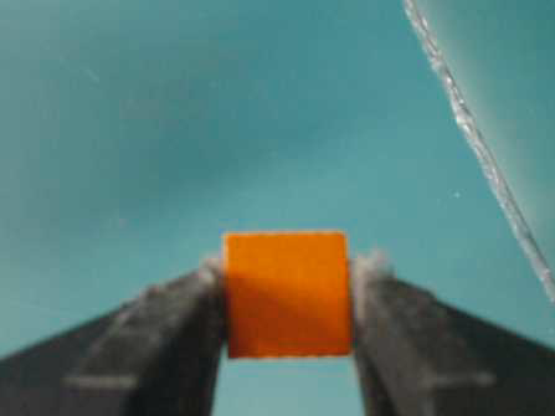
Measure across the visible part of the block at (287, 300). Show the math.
True size ~ 2.3 cm
Opposite edges: (286, 232), (288, 356)
Size in the image = sqrt((288 - 286)**2 + (356 - 232)**2) = 124 px
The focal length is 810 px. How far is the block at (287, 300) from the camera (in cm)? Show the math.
Distance = focal length * true size / size in the image = 810 * 2.3 / 124 = 15.0 cm
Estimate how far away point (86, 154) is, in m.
0.285
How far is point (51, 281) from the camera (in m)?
0.279
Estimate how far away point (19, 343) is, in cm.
27.5
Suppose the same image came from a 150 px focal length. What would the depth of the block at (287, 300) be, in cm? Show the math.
Distance = focal length * true size / size in the image = 150 * 2.3 / 124 = 2.8 cm
